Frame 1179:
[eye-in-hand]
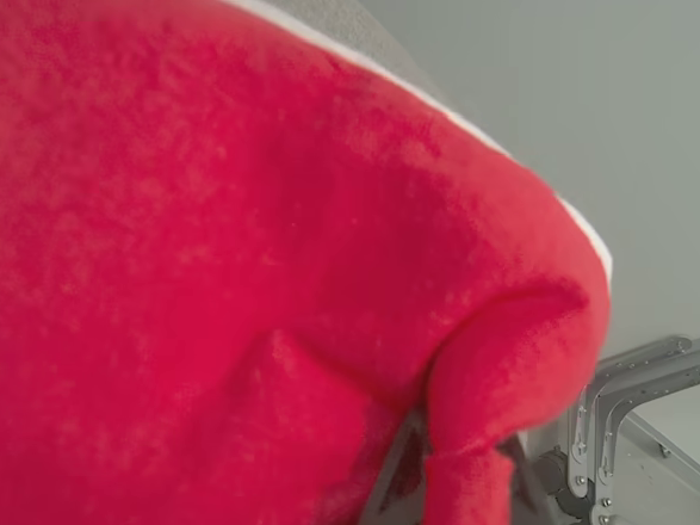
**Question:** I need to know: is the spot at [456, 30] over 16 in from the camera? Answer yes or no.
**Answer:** Yes.

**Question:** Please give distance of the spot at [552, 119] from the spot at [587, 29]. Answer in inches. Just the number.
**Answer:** 3.6

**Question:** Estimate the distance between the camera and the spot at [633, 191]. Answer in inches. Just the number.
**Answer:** 24.4

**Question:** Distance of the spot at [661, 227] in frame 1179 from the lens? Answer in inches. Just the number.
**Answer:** 25.0

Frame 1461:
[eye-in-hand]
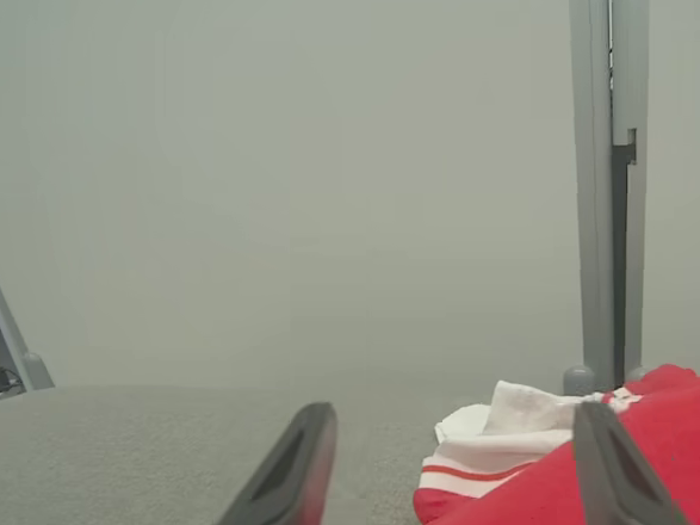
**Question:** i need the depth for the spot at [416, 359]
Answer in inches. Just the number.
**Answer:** 30.5

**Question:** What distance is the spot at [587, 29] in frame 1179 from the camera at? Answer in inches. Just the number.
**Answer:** 20.9

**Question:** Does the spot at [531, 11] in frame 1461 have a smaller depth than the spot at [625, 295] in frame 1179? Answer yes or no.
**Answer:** Yes.

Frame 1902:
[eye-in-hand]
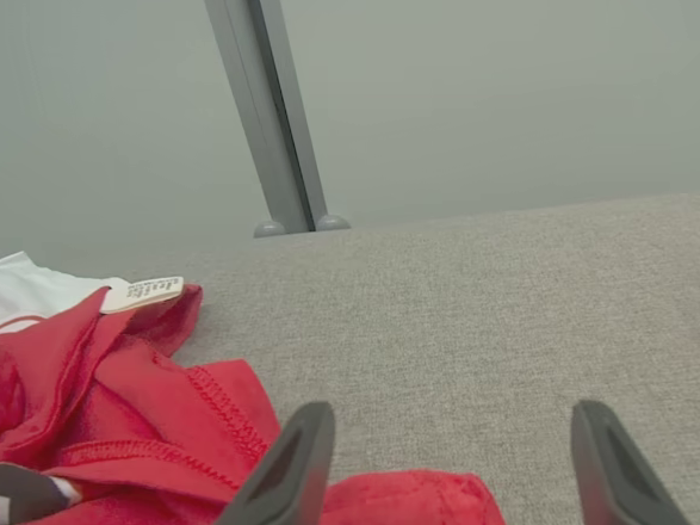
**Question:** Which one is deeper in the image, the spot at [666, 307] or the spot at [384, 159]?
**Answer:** spot at [384, 159]

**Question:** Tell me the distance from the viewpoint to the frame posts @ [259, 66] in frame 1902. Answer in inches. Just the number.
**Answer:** 25.9

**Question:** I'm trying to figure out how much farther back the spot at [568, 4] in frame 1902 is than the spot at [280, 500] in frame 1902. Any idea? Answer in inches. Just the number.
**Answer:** 19.9

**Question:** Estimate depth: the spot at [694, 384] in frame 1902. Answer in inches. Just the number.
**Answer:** 7.4

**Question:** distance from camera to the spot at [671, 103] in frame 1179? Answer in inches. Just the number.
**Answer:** 21.6

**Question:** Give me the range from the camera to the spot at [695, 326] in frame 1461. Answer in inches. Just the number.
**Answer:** 23.5

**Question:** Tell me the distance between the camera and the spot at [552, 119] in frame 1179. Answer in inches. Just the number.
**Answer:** 23.6

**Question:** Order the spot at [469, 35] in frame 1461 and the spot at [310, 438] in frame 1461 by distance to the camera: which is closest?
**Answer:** spot at [310, 438] in frame 1461

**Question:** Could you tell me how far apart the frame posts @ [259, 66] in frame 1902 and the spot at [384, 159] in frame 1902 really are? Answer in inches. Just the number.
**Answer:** 6.0

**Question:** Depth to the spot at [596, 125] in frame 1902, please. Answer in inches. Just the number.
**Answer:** 24.9

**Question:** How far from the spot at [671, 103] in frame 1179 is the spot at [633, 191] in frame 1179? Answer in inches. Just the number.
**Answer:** 4.0

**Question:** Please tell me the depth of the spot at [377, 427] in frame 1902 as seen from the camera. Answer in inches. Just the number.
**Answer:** 7.7

